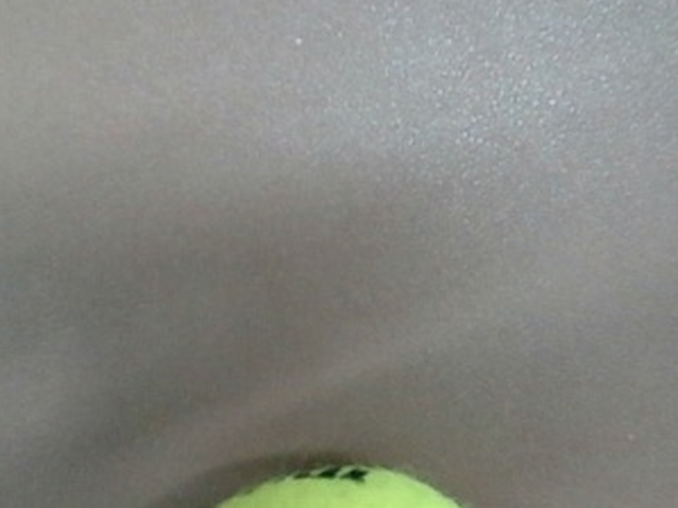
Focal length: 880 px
Q: From where this photo was taken, how far away is the spot at pixel (282, 368)? Give it in centimeters. Round it. Answer in a sentence.
A: The camera is 16 cm from the spot at pixel (282, 368).
Q: quick q: the spot at pixel (329, 62) under 40 cm from the cam?
A: Yes
Q: Next, the distance between the spot at pixel (282, 368) and the spot at pixel (348, 175). Give it in centimeters. Round it. Tell me briefly.
A: Straight line: 4 cm.
Q: camera to the spot at pixel (148, 19) distance pls
Give it in centimeters. Round it. Tell me briefly.
A: Close to 16 cm.
Q: Compute the depth of the spot at pixel (468, 348) in camera coordinates. Give it in centimeters. Round it. Tell me briefly.
A: 17 cm, roughly.
Q: please estimate depth for the spot at pixel (10, 109)
Give it in centimeters. Round it. Tell me briefly.
A: Estimated at 16 cm.
Q: Estimate the camera's range to the spot at pixel (273, 386). Give it in centimeters. Round it. Answer in a sentence.
A: It's roughly 16 cm from the lens.
